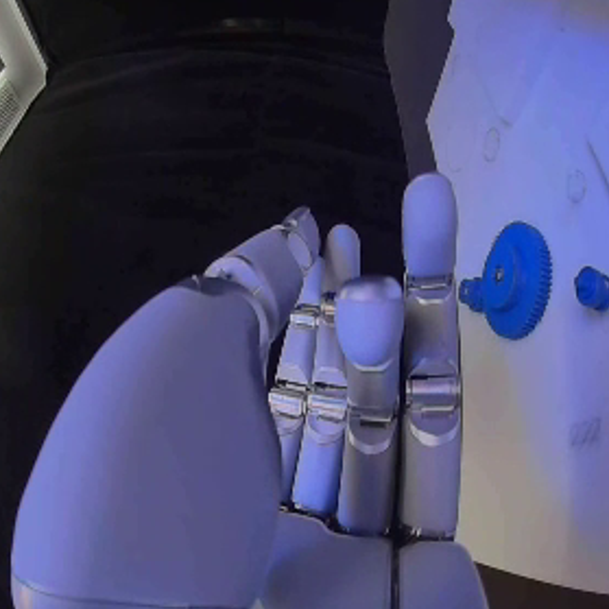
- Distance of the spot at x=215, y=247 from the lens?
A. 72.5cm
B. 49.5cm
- A.
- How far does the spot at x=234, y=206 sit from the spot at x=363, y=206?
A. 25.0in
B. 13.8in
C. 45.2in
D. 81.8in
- B.
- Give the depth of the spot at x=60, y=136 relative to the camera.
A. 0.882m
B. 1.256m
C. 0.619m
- A.
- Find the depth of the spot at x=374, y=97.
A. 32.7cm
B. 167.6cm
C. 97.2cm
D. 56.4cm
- C.
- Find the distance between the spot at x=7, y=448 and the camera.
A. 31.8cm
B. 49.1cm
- B.
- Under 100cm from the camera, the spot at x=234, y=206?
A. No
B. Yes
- B.
